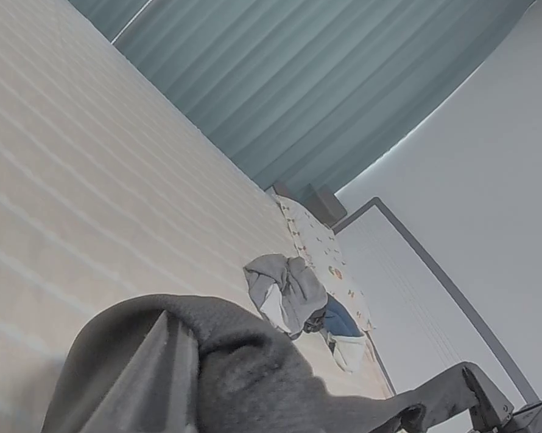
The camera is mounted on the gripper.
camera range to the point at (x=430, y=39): 1744mm
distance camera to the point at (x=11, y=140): 370mm
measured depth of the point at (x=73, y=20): 889mm
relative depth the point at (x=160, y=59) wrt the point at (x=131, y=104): 574mm
